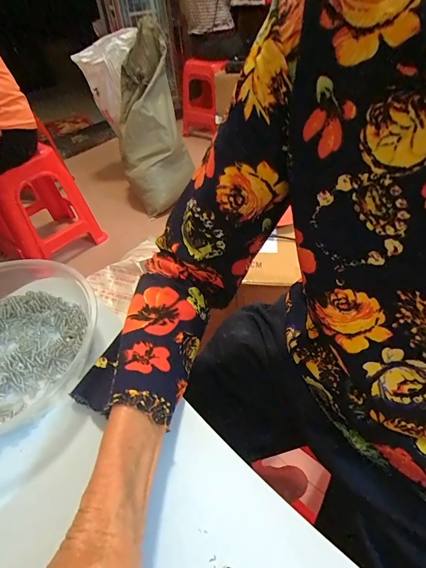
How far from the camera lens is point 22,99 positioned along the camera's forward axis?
1.13 metres

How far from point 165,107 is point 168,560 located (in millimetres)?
1722

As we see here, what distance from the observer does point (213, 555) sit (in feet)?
0.66

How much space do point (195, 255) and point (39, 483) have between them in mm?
216

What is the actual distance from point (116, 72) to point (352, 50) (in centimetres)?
175.4

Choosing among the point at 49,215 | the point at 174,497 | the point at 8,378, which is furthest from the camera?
the point at 49,215

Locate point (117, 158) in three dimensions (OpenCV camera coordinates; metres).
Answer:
(-0.796, -1.046, 2.647)

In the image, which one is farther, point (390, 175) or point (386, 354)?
point (386, 354)

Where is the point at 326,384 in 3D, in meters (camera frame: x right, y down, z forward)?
(0.118, 0.105, 0.329)

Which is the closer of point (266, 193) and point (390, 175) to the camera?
point (390, 175)

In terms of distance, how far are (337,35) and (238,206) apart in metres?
0.12

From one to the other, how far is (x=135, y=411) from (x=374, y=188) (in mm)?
218

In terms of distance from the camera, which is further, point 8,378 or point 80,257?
point 80,257

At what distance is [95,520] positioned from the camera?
0.17m

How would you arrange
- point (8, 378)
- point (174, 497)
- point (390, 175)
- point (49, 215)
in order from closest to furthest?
1. point (390, 175)
2. point (174, 497)
3. point (8, 378)
4. point (49, 215)

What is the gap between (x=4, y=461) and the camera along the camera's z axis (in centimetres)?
24.7

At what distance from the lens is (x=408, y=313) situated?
236mm

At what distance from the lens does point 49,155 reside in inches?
52.05

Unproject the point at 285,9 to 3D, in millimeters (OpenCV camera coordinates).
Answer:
(47, -176, 203)

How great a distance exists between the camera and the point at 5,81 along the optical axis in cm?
106.4

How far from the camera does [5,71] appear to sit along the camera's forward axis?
3.509ft

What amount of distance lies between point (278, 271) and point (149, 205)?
118.8 cm

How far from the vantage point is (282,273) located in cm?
70.4
